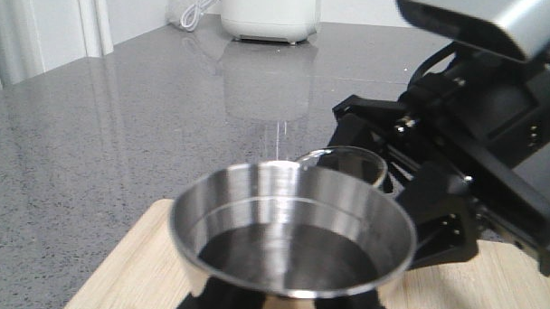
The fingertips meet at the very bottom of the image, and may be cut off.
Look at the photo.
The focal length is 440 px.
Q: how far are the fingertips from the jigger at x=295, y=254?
0.020 m.
